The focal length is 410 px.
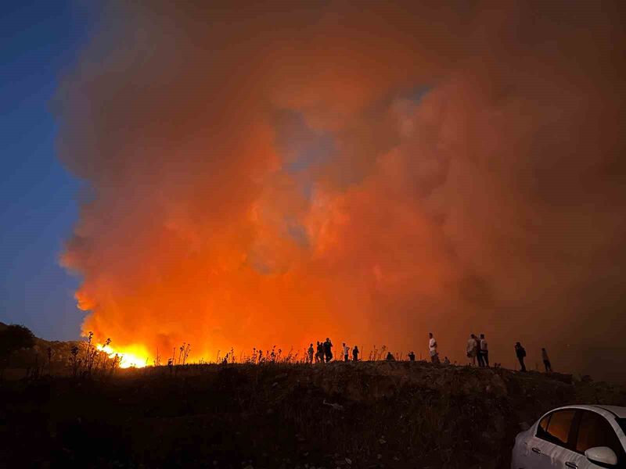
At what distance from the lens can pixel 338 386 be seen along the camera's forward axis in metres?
17.8

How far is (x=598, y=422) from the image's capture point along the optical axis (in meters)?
6.69

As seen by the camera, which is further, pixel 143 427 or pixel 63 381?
pixel 63 381

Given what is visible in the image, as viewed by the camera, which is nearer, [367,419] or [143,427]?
[143,427]

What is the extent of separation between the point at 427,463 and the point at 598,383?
14.7m

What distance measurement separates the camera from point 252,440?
12.9 metres

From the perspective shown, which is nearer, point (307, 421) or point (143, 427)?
point (143, 427)

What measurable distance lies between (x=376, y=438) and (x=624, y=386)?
669 inches

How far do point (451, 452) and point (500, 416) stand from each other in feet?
11.9

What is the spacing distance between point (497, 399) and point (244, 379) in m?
10.9

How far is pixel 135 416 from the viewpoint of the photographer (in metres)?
14.0

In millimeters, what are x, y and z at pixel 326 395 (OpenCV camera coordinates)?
(574, 6771, 17141)

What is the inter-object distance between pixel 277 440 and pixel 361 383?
563 centimetres

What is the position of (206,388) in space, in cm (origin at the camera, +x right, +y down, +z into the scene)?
(-437, 638, 1688)

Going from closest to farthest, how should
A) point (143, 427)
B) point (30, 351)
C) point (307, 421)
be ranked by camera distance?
point (143, 427), point (307, 421), point (30, 351)

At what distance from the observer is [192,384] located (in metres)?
17.0

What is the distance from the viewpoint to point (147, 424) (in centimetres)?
1278

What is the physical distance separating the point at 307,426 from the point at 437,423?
4867 millimetres

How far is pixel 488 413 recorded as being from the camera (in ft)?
53.3

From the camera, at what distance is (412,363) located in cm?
2045

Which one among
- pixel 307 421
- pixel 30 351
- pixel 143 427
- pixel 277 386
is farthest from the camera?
pixel 30 351

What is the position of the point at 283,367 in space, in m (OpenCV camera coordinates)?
(-1.44, 6.53, 20.03)

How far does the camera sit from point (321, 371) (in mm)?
19125
